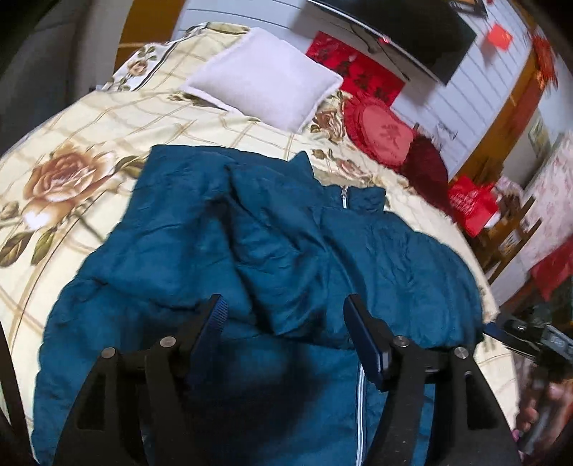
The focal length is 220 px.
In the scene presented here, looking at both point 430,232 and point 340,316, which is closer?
point 340,316

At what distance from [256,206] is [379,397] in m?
0.228

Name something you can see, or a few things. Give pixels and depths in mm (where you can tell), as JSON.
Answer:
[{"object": "television", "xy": [411, 32]}, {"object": "large teal puffer jacket", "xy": [286, 251], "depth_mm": 185}, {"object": "white pillow", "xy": [265, 93], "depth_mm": 527}, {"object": "cream rose-print sheet", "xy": [72, 151]}]

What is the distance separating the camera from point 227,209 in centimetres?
21.2

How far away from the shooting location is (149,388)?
0.149 feet

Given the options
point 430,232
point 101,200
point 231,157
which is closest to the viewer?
point 101,200

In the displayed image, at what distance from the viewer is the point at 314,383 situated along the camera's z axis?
150mm

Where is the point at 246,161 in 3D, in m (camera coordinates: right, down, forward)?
(-0.057, -0.114, 0.298)

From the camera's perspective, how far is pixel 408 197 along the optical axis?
2.062 feet

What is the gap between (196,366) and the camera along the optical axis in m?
0.066

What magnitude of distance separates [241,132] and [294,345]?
1.462ft

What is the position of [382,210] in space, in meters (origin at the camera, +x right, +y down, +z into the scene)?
(0.176, -0.054, 0.376)

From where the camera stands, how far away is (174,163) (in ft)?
0.730

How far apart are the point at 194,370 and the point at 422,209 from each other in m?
0.784

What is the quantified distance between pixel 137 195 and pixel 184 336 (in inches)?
6.94

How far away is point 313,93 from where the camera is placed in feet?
1.941

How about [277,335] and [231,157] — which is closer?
[277,335]

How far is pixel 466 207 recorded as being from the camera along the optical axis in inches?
38.25
